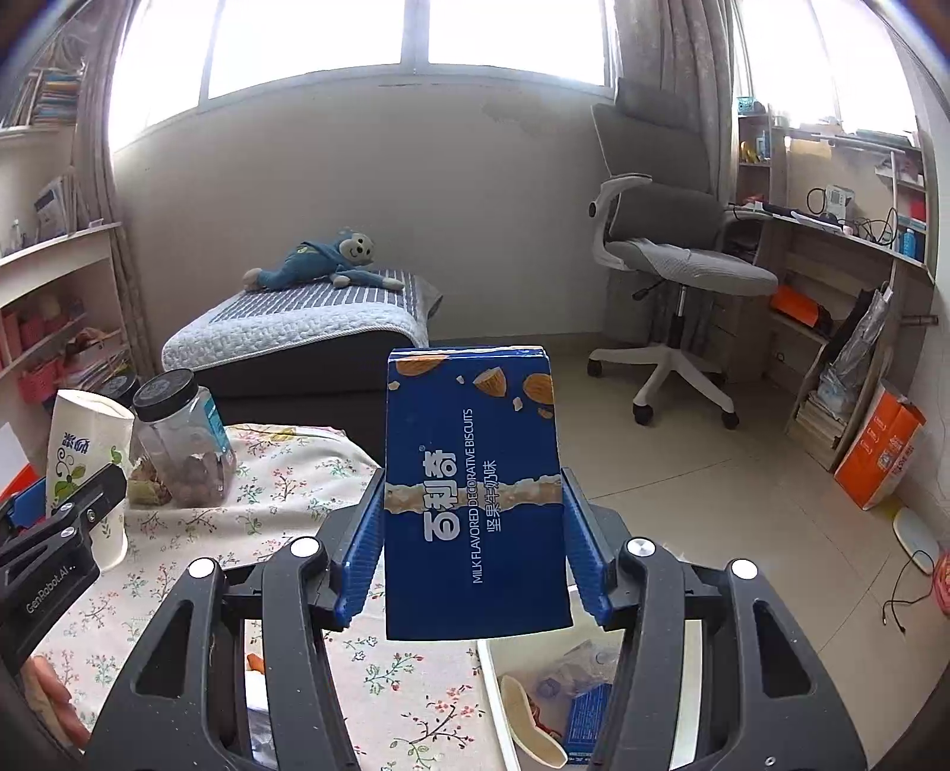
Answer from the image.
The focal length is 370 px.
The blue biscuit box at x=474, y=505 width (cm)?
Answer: roughly 5.3 cm
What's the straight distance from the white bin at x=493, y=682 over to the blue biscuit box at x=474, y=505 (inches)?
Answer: I'd say 8.8 in.
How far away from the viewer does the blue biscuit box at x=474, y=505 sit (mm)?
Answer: Approximately 103 mm.
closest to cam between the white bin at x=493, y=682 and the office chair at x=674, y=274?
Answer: The nearer one is the white bin.
